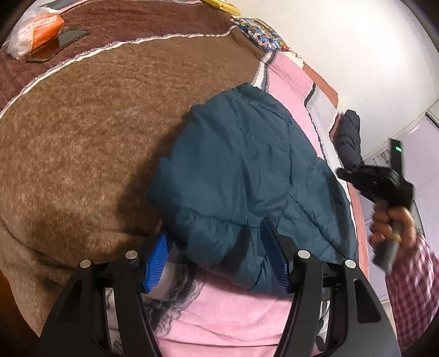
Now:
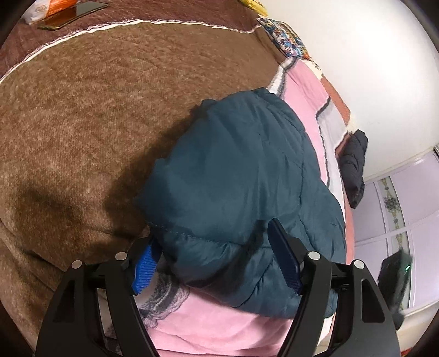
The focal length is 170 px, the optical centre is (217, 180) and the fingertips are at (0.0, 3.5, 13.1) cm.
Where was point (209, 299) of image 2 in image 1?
[224, 282]
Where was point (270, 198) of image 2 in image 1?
[256, 183]
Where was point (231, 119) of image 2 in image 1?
[215, 117]
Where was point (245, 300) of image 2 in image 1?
[255, 281]
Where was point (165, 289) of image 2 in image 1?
[183, 277]
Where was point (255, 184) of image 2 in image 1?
[242, 171]
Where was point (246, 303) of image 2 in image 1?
[257, 285]
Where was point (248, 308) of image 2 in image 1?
[260, 290]
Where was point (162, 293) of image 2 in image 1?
[181, 281]
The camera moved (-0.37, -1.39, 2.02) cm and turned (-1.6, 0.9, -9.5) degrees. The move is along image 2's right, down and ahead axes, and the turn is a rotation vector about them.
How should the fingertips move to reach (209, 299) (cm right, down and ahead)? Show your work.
Same point in image 1: (224, 282)
Lens distortion: too large to triangulate
Depth by eye ≈ 14.8 cm
Right of the camera ≈ -0.8 cm
Down from the camera ≈ 12.6 cm
From the fingertips = (right, down, depth) − fingertips = (-0.8, 12.6, 14.8) − (0.0, 3.5, 13.1) = (-0.8, 9.1, 1.7) cm
Is that point where the fingertips would close? no
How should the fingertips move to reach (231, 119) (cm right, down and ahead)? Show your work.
Same point in image 1: (215, 117)
Lens distortion: small
Without the rotation = (215, 117) rotated by (1.6, -0.9, 9.5) degrees = (223, 112)
Shift in x = 223 − 231 = -8 px, too small to triangulate
Depth by eye ≈ 13.5 cm
Right of the camera ≈ 1.2 cm
Down from the camera ≈ -5.1 cm
From the fingertips = (right, down, depth) − fingertips = (1.2, -5.1, 13.5) − (0.0, 3.5, 13.1) = (1.2, -8.6, 0.4) cm
Is that point where the fingertips would close? no
